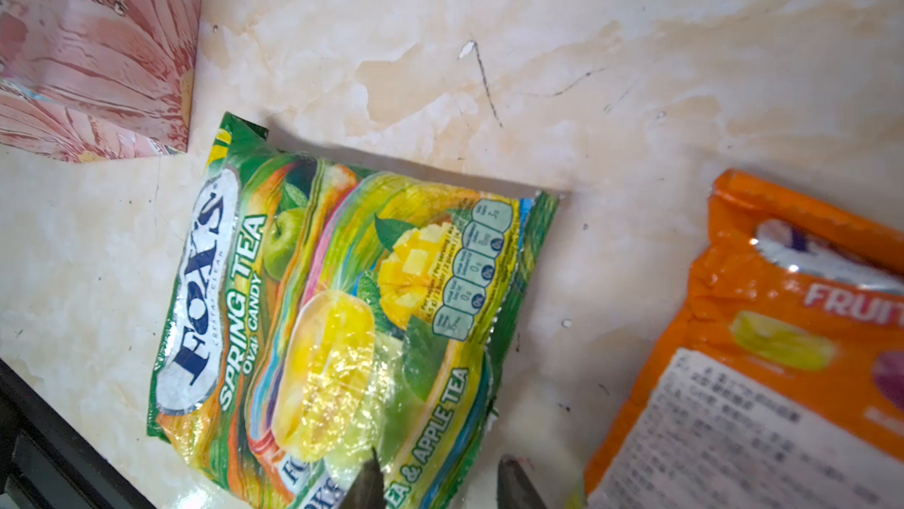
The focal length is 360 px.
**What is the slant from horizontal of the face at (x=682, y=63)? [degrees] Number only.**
0

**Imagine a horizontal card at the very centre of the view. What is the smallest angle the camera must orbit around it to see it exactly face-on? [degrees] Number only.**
20

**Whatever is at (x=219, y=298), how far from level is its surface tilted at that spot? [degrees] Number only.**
10

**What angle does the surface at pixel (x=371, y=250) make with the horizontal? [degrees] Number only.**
14

